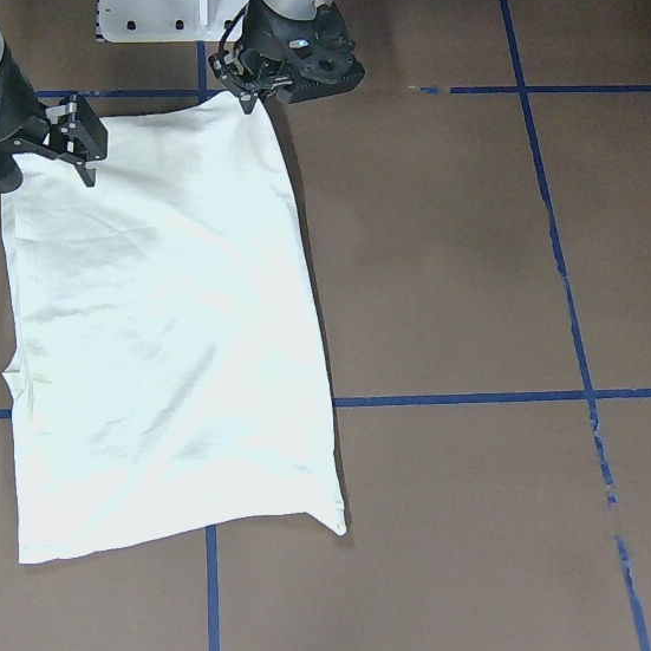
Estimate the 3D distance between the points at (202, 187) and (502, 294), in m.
0.356
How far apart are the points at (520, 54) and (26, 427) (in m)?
0.759
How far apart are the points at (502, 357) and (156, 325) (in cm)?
37.2
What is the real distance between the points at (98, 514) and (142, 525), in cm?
4.3
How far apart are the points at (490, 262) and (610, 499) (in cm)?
27.8
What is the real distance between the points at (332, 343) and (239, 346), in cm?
9.9
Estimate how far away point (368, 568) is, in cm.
77.6
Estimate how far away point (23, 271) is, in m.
0.873
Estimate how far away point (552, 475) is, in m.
0.820
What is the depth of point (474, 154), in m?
0.976
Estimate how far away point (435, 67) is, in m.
1.027
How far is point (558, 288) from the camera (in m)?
0.908
